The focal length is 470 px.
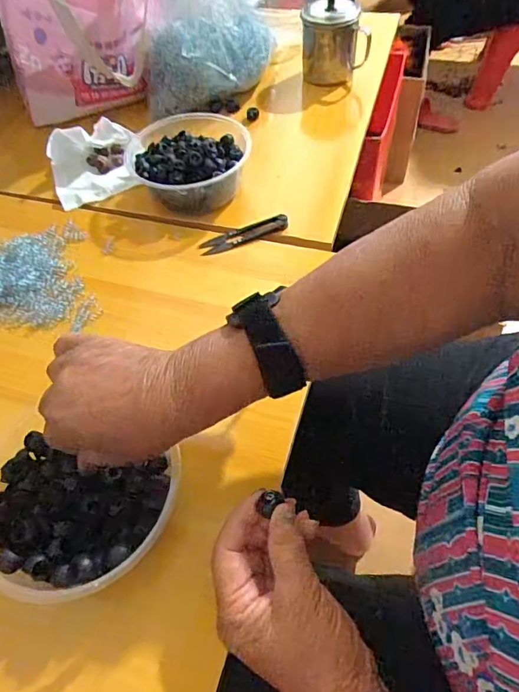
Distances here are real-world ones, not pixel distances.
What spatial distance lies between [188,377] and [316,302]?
0.295 feet

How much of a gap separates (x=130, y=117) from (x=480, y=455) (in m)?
0.667

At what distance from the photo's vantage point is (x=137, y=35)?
602 millimetres

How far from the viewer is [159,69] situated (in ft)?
2.086

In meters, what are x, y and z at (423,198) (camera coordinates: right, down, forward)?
(0.455, -0.409, 1.301)

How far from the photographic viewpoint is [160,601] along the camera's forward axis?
0.329 m

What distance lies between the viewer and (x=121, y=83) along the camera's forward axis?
0.630 m

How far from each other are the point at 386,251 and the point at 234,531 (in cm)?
19.6

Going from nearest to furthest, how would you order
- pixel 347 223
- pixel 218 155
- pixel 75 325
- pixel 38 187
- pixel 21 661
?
pixel 21 661 → pixel 75 325 → pixel 218 155 → pixel 38 187 → pixel 347 223

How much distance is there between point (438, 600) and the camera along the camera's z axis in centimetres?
28.9

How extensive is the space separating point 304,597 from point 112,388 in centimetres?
16.8

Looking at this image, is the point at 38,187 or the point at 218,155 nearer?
the point at 218,155

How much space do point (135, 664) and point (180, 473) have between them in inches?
4.99

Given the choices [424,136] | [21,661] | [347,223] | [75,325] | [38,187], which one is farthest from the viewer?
[424,136]

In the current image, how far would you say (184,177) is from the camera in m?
0.512

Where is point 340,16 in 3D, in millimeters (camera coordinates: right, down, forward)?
(111, -454, 648)

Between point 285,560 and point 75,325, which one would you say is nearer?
point 285,560

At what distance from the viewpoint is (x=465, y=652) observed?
0.859 ft

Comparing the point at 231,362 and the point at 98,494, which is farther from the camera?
the point at 98,494

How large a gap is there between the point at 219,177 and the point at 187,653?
43.2 centimetres

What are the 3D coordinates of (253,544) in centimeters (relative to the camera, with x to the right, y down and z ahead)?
(-0.4, 13.2, 31.2)

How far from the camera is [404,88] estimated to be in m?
1.128

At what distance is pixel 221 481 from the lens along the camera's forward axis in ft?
1.233
